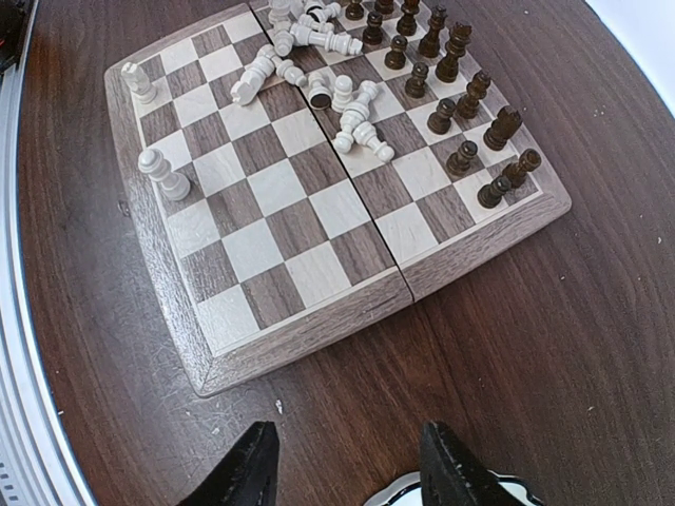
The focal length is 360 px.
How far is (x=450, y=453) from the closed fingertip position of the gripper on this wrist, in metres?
0.032

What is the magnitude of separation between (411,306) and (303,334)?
0.245ft

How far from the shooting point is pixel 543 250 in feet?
0.787

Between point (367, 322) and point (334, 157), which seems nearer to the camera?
point (367, 322)

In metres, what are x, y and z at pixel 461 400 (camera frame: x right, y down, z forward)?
(0.079, 0.100, 0.215)

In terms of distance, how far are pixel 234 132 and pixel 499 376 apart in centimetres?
24.6

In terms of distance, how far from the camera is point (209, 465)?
0.200m

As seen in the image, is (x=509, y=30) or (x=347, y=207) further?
(x=509, y=30)

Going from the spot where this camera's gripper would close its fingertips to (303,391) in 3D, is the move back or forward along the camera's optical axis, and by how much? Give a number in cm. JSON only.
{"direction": "forward", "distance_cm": 12.3}

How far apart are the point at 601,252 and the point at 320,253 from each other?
228 millimetres

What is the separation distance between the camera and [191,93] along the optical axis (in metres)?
0.236

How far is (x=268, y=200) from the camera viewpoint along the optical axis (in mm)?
217

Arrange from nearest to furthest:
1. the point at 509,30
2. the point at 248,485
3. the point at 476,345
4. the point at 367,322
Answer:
the point at 248,485 < the point at 367,322 < the point at 476,345 < the point at 509,30

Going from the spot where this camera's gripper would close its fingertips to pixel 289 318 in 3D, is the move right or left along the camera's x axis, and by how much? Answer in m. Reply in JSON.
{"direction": "left", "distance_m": 0.032}

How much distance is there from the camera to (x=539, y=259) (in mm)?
238

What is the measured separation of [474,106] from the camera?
8.82 inches

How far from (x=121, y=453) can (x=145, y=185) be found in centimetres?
19.7

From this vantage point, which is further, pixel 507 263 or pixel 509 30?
pixel 509 30

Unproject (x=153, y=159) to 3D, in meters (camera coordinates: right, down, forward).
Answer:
(-0.103, -0.049, 0.173)

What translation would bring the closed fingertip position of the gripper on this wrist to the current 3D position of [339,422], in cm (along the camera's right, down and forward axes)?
(-0.4, 5.5, 11.9)

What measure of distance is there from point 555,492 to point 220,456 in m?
0.249

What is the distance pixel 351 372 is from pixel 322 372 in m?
0.019

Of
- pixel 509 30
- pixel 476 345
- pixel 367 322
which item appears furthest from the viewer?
pixel 509 30

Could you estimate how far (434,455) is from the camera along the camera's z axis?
0.079 metres

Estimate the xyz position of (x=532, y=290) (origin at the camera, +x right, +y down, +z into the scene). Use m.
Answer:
(0.136, 0.029, 0.233)

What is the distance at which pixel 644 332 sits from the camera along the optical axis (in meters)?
0.226

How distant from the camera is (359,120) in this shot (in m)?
0.215
